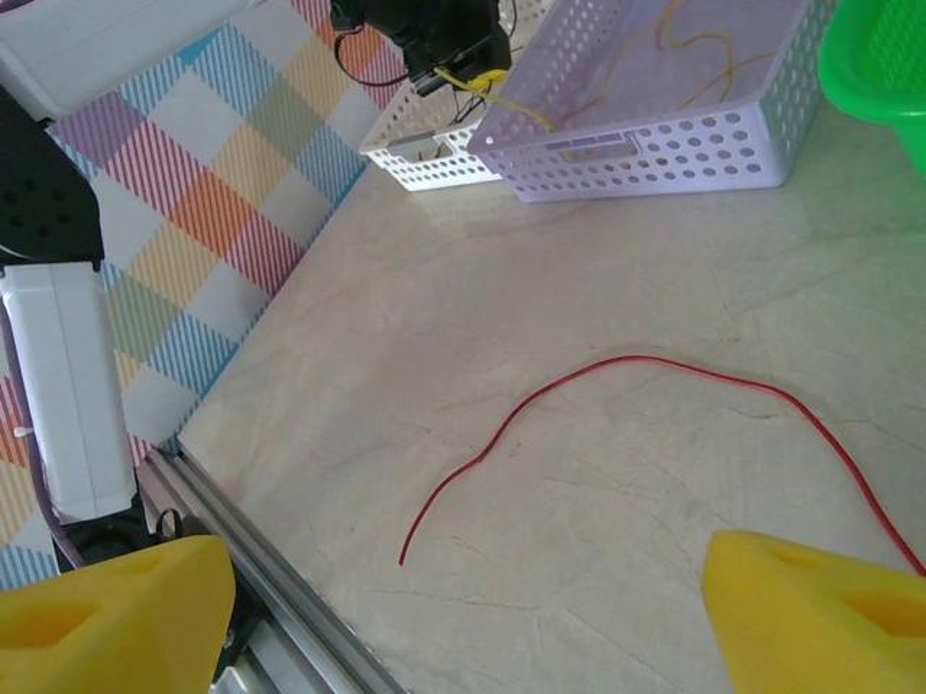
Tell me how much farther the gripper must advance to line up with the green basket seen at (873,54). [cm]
26 centimetres.

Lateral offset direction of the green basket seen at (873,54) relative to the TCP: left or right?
Right.

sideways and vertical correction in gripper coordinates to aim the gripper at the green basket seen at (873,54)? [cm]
21 centimetres right, then 8 centimetres up.

